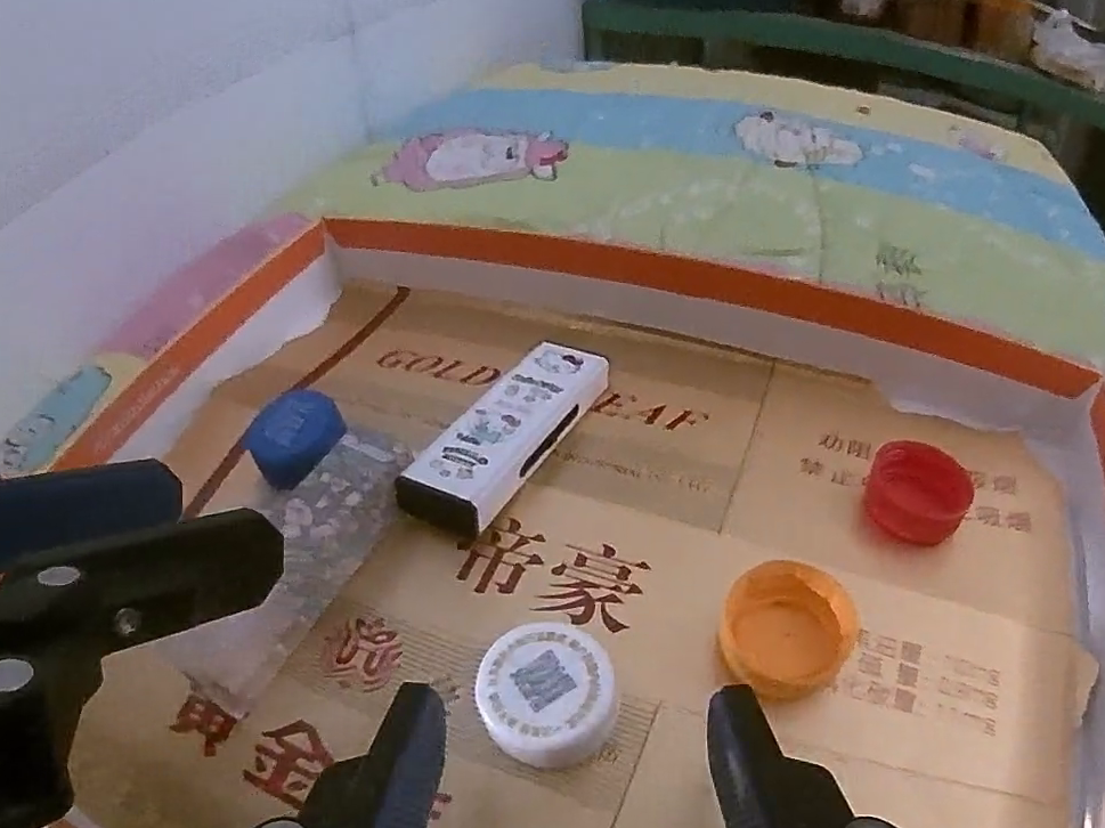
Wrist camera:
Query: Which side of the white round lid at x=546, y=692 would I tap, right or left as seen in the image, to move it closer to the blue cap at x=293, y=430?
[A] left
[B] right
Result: [B]
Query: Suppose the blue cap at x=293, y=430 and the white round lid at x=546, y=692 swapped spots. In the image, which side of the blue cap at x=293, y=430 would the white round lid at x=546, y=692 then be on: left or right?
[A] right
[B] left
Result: [B]
